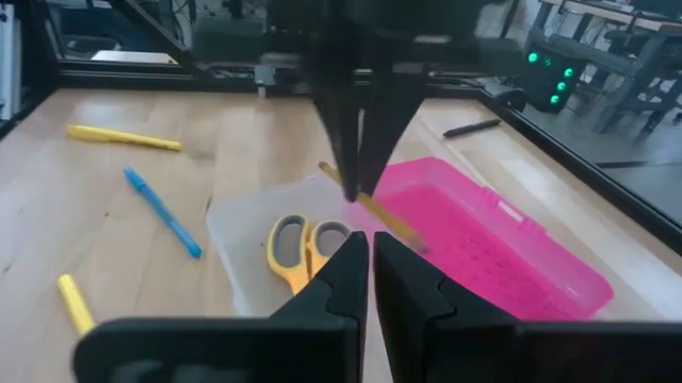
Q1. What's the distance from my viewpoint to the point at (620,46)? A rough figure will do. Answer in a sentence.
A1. Along the camera's viewing axis, the point at (620,46) is 9 ft out.

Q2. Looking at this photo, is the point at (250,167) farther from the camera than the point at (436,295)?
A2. yes

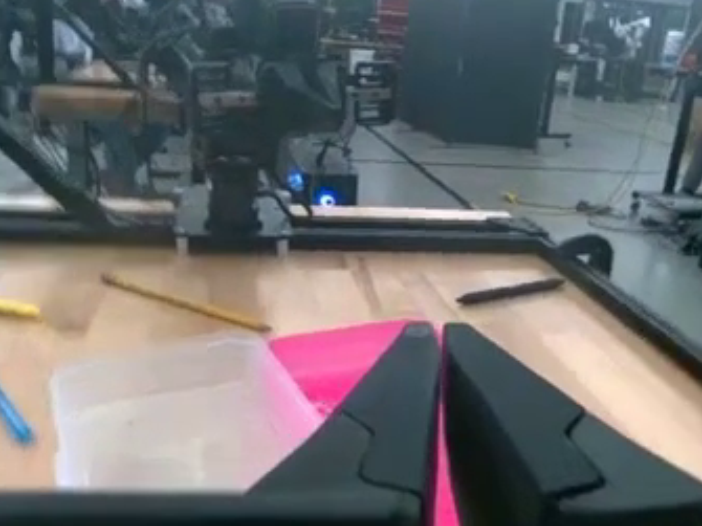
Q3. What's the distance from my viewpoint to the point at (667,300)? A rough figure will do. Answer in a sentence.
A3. Along the camera's viewing axis, the point at (667,300) is 10 ft out.

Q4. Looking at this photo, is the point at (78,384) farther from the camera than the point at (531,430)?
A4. yes

